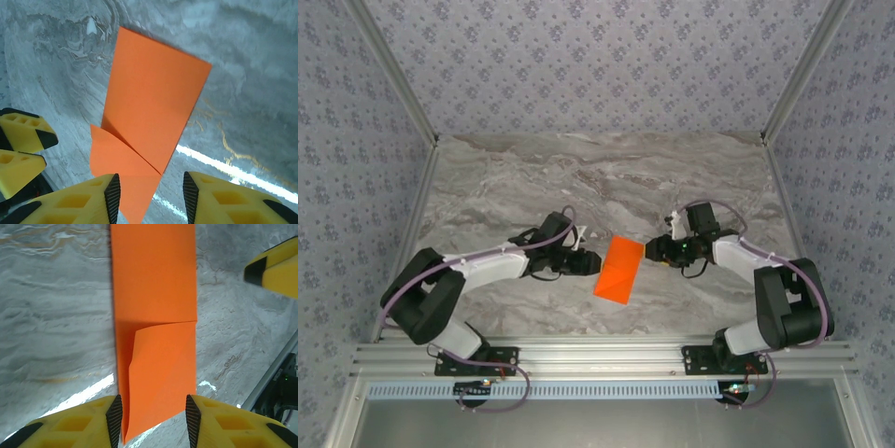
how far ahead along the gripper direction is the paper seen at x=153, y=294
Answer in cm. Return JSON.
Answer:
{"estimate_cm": 8.6}
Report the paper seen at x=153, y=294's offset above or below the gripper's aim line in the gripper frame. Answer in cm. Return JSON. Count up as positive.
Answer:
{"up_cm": 3.7}
